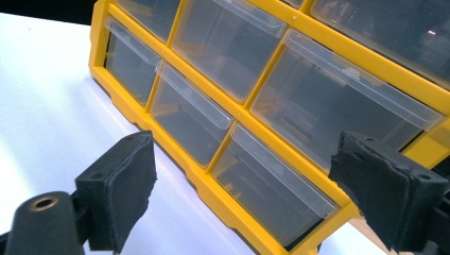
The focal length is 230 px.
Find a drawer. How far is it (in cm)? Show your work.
Location: (321, 99)
Edge pixels: (315, 161), (366, 72)
Apparent size = sqrt((366 - 315)**2 + (161 - 72)**2) = 103 px
Actual size ~ 7.8 cm
Distance from the camera = focal length * actual size / apparent size = 230 * 7.8 / 103 = 17.4 cm
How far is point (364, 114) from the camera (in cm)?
16.7
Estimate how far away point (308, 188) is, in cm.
19.8
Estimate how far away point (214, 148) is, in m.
0.256
